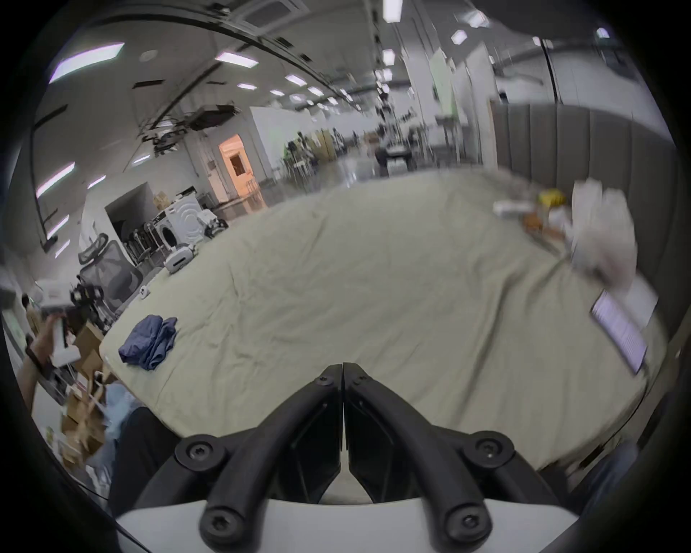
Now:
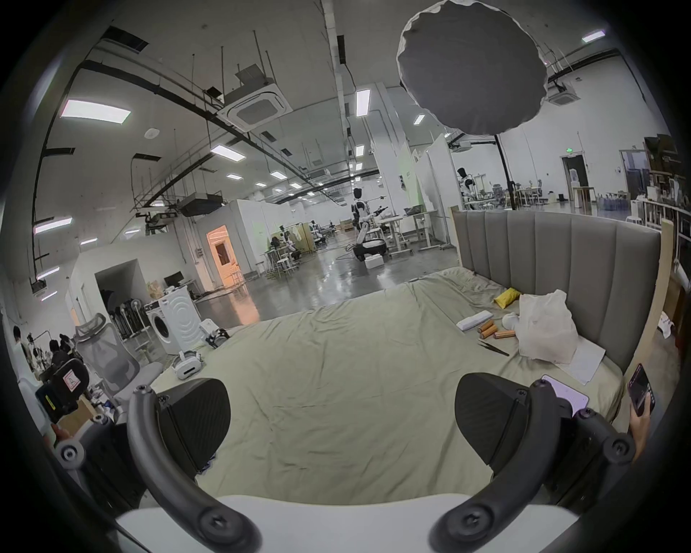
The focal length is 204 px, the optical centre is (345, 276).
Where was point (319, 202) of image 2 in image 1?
[343, 112]
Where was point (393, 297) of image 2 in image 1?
[414, 180]
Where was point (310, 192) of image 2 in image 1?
[332, 99]
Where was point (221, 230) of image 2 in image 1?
[235, 141]
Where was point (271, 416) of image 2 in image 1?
[242, 294]
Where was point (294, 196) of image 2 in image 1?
[315, 104]
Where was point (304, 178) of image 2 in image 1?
[326, 84]
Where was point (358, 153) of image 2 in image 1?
[388, 61]
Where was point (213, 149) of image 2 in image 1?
[220, 57]
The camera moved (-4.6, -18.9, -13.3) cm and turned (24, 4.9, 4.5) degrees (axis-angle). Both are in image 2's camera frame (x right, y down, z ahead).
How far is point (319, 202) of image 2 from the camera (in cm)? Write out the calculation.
In image 1: (343, 112)
Lens distortion: too large to triangulate
Estimated depth ≈ 731.7 cm
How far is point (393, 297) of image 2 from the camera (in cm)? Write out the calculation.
In image 1: (414, 180)
Lens distortion: too large to triangulate
Estimated depth ≈ 110.2 cm
